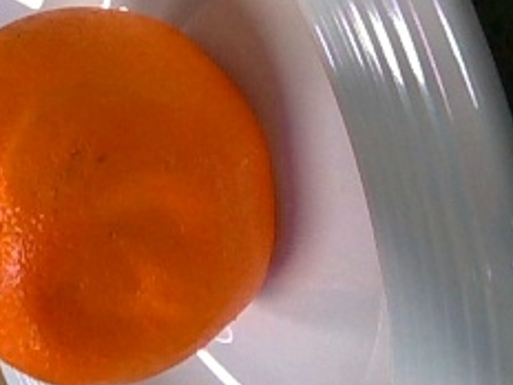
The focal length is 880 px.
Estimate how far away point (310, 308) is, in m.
0.171
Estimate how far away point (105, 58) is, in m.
0.154
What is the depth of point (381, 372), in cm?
15.2
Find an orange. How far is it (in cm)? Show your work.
Position in the image: (100, 182)
Endpoints: (32, 16), (173, 363)
Apparent size = √((173 − 32)² + (363 − 16)²) = 375 px
Real size ≈ 6.8 cm
Depth = focal length × real size / apparent size = 880 × 6.8 / 375 = 16.0 cm
